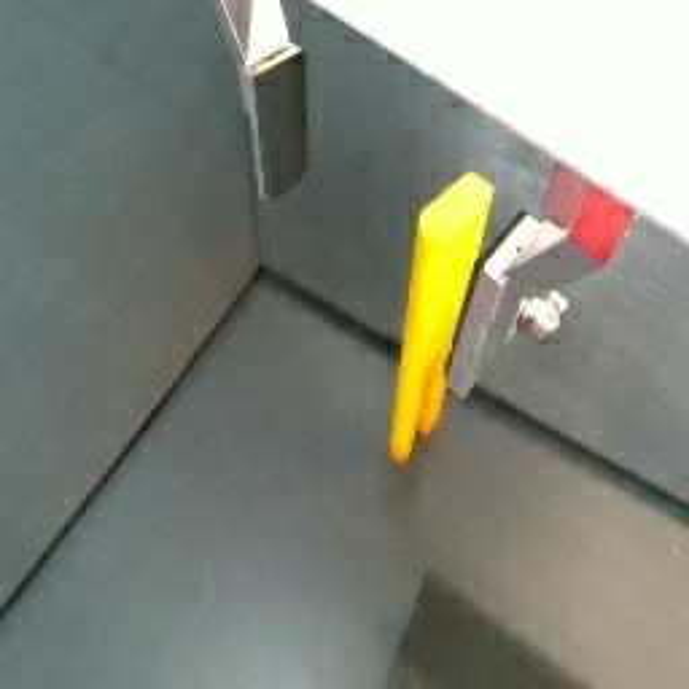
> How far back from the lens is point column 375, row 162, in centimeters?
32.9 centimeters
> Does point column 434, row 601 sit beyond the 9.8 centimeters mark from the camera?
Yes
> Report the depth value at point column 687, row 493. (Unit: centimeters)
26.2 centimeters
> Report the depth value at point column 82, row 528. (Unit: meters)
0.272 meters
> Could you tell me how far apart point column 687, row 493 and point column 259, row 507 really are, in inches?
10.7 inches
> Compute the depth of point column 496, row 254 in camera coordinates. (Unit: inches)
4.0 inches
